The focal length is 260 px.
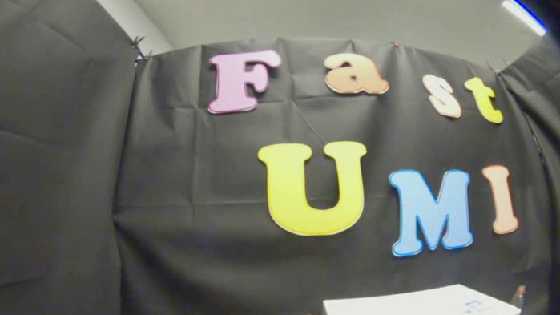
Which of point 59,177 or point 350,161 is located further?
point 350,161

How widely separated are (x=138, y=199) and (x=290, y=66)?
813 millimetres

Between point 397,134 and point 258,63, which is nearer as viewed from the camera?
point 397,134

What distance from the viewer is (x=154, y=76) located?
978 mm

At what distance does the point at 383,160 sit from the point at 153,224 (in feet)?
2.645

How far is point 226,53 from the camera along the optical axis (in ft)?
3.391

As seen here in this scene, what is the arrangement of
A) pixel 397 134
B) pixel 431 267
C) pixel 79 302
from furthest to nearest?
pixel 397 134 → pixel 431 267 → pixel 79 302

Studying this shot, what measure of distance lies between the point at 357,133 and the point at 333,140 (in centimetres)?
9.9

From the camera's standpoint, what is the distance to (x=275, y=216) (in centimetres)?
74.8

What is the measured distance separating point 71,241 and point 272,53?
1066mm

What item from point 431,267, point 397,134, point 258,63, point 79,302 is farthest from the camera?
point 258,63

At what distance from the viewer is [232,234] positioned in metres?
0.720

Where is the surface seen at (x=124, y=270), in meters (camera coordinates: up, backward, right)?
(-0.416, -0.663, -0.517)

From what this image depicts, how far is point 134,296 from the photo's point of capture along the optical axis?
63.2 centimetres

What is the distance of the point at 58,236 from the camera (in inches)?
17.47

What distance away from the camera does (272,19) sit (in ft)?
6.768

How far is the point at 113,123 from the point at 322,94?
771 mm

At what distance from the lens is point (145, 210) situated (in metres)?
0.733

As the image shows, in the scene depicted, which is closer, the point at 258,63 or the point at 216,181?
the point at 216,181

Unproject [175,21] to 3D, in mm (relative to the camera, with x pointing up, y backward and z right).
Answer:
(1541, -1987, -867)

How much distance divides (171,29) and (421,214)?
2.577 meters

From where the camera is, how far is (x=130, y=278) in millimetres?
654

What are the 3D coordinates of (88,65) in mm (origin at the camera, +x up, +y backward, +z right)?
(413, -657, -619)
